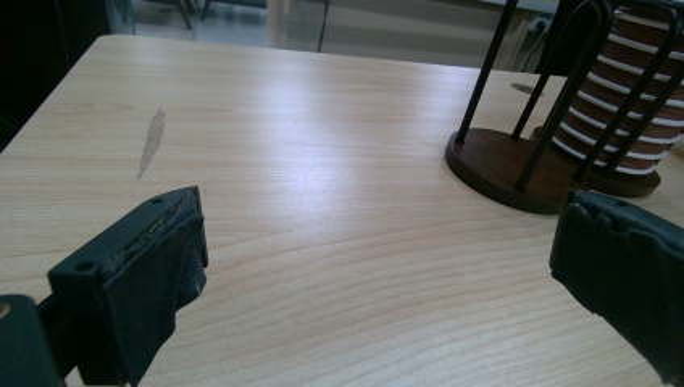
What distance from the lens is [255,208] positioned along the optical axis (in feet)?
0.635

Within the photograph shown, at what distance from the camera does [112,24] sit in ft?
3.770

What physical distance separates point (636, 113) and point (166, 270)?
0.319 metres

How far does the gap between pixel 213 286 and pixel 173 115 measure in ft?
0.551

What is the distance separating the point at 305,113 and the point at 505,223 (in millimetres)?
184

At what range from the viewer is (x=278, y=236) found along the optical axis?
180mm

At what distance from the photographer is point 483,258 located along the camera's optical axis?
0.631ft

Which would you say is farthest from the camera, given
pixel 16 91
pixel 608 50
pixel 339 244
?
pixel 16 91

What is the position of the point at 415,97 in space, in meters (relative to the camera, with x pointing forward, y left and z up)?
(0.393, -0.082, 0.108)

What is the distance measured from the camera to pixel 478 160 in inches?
10.43

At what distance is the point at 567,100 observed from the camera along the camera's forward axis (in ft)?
0.659

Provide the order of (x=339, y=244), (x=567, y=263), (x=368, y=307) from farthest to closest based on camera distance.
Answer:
(x=339, y=244)
(x=368, y=307)
(x=567, y=263)

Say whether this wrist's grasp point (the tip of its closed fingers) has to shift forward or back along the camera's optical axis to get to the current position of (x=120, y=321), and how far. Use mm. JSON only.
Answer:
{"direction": "back", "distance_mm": 54}

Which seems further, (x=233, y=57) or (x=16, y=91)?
(x=16, y=91)

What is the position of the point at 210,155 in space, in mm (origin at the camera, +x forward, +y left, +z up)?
(229, 86, 25)

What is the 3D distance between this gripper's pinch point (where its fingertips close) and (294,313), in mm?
65

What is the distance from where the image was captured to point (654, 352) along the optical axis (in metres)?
0.067

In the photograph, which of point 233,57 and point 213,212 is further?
point 233,57

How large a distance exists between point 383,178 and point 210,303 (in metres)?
0.141

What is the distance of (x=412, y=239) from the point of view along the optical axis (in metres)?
0.195

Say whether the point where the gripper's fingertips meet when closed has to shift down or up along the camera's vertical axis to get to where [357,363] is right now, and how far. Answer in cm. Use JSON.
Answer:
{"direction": "down", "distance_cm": 6.2}

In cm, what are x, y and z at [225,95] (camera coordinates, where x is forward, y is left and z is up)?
(30.9, 10.4, 8.7)

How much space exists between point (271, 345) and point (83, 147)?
0.579 feet

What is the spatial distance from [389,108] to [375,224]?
0.186 meters

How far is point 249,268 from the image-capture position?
16.0cm

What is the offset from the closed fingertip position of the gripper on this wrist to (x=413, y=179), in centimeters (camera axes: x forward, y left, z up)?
(13.7, -4.1, 1.2)

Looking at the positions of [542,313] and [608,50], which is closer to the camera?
[542,313]
